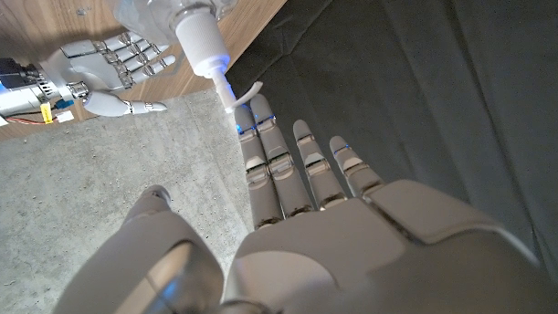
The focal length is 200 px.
Operator: Out of the surface at (227, 155) and the surface at (83, 37), which is closer in?
Robot: surface at (83, 37)
Operator: The surface at (203, 102) closer than the surface at (76, 17)? Yes or no?
Robot: No.
Operator: Which is further into the scene, the surface at (77, 93) or the surface at (205, 193)?
Robot: surface at (205, 193)
Operator: Guess how far the surface at (90, 88) is from the lens. I need it in millimeters. No need to be exact. Leave out the unit.
Robot: 386
Operator: Length of the straight line joining the surface at (77, 93) and the surface at (203, 102)? I need it in millimeters. No need to be exact. Leave out the unit.
Robot: 761
